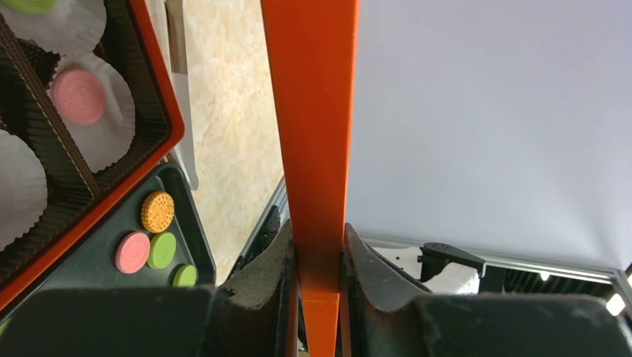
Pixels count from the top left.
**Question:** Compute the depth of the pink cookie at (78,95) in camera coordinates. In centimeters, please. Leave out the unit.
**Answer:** 27.2

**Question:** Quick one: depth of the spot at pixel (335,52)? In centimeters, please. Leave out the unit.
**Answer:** 6.7

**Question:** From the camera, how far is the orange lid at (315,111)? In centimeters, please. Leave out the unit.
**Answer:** 7.7

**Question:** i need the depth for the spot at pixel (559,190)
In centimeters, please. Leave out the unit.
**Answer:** 83.8

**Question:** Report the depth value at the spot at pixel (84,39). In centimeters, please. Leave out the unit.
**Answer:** 26.4

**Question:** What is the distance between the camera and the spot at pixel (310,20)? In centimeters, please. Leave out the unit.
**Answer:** 6.3

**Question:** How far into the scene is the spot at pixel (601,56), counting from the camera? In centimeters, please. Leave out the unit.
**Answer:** 65.0

